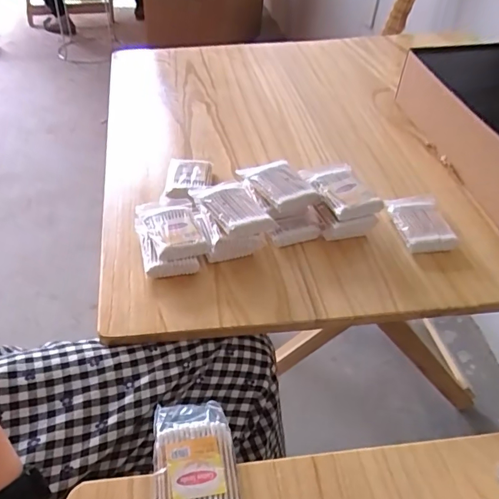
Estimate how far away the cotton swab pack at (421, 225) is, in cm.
53.1
